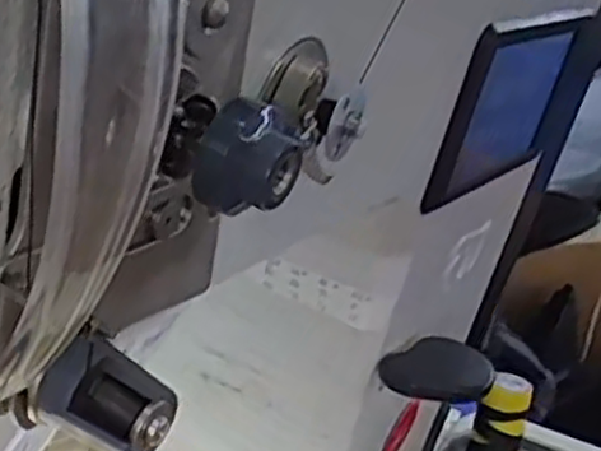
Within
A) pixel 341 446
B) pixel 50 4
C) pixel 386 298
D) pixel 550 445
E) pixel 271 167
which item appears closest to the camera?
pixel 50 4

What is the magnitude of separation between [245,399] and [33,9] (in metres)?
0.335

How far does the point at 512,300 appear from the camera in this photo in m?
1.512

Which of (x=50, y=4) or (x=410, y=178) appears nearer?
(x=50, y=4)

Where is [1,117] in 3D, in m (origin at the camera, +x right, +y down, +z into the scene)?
(-0.054, -0.020, 0.161)

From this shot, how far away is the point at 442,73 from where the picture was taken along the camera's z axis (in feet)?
2.146

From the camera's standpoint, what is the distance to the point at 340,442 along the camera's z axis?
0.450 m

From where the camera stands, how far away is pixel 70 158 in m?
0.164

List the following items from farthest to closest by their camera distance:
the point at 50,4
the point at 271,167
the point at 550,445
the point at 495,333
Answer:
the point at 495,333
the point at 550,445
the point at 271,167
the point at 50,4

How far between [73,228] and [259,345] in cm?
28.6

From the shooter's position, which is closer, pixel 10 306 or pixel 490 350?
pixel 10 306

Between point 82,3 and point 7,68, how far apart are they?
1.9 centimetres

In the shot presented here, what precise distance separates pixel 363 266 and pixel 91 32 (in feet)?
0.887

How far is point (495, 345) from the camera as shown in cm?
119.0

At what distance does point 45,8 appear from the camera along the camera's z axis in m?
0.151

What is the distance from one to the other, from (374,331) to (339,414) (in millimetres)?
54

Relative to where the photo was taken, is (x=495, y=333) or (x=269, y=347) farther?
(x=495, y=333)

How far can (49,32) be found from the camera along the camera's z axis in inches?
6.03

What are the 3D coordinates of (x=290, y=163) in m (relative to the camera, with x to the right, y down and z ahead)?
(-0.002, -0.012, 0.177)

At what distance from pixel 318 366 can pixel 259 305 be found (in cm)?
4.2

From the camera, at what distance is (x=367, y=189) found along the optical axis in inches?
31.60

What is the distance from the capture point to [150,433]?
0.600 ft

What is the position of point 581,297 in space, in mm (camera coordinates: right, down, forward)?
(441, 116, 1487)
